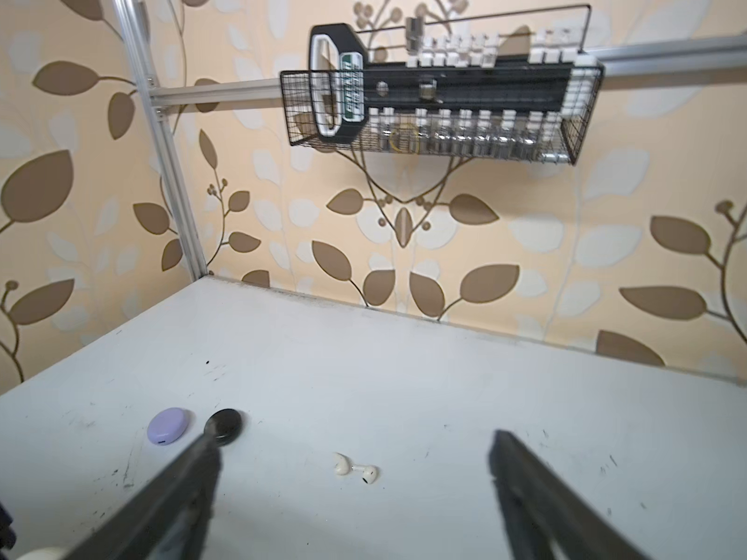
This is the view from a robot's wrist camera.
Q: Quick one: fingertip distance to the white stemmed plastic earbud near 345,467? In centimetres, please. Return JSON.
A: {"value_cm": 33.3}
